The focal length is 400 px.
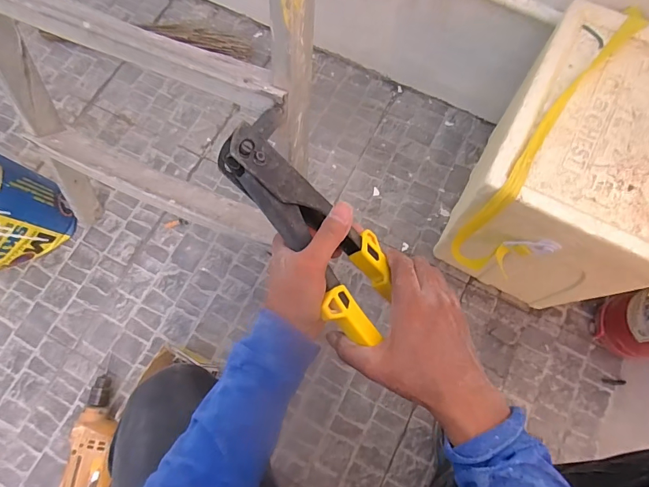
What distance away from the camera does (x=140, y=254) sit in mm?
811

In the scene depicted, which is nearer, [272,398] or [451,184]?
[272,398]

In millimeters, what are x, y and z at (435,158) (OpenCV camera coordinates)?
(233, -178, 851)

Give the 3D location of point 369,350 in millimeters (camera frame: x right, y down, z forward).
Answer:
(38, 90, 339)

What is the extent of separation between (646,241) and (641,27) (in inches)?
11.32

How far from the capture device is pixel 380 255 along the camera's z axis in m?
0.380

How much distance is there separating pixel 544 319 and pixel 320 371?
0.420m

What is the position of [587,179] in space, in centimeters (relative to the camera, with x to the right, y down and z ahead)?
(30.5, -7.5, 46.9)

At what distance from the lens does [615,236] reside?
0.442 meters

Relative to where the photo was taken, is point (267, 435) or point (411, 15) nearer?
point (267, 435)

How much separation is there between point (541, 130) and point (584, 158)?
5.8 cm

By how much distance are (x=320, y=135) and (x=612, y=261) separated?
1.941 ft

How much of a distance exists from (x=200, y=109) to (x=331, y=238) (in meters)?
0.729

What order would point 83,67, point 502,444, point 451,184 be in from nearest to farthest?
point 502,444, point 451,184, point 83,67

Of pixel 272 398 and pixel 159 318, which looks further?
pixel 159 318

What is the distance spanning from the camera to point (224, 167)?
1.086 ft

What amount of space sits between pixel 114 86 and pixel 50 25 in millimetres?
597

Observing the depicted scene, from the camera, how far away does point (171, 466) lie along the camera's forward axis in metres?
0.291

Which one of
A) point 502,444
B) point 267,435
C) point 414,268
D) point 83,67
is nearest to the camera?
point 502,444

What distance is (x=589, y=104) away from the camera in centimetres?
49.8

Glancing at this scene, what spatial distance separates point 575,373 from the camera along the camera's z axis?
72.1 cm

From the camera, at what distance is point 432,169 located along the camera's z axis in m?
0.838

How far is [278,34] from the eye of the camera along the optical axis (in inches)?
12.41
